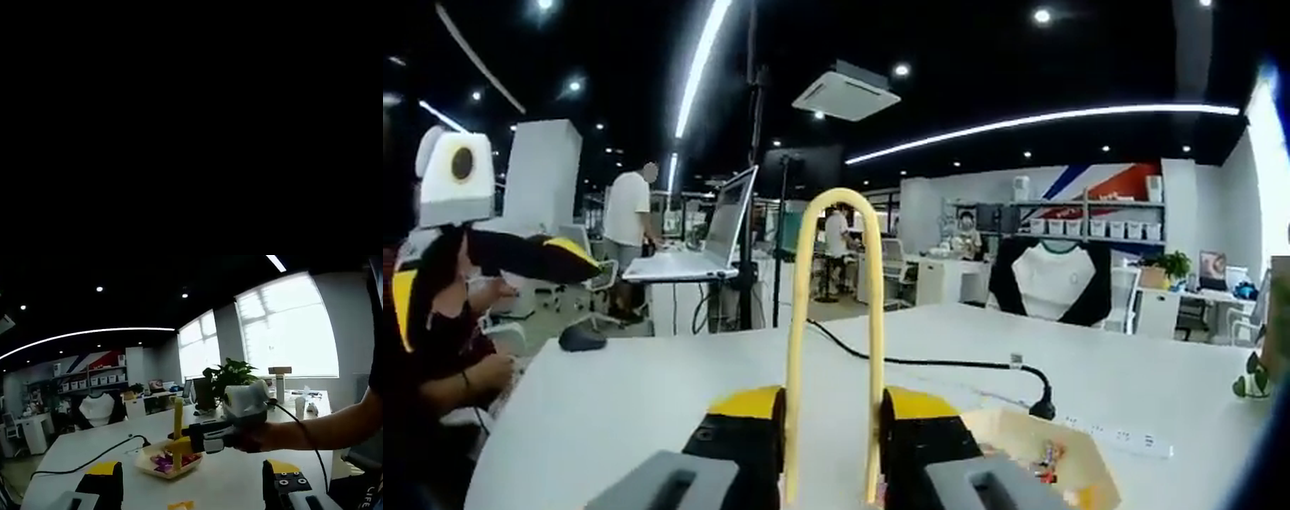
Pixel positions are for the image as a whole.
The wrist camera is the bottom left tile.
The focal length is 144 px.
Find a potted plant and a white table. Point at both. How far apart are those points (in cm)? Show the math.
Potted plant: pixel (226, 373), depth ≈ 90.7 cm
White table: pixel (230, 491), depth ≈ 26.1 cm
Difference across the image ≈ 39.1 cm
Depth difference = 90.7 - 26.1 = 64.6 cm
Distance = sqrt(difference across the image^2 + depth difference^2) = sqrt(39.1^2 + 64.6^2) = 75.5 cm
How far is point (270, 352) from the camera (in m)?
2.09
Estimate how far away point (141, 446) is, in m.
0.55
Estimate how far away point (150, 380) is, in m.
5.18
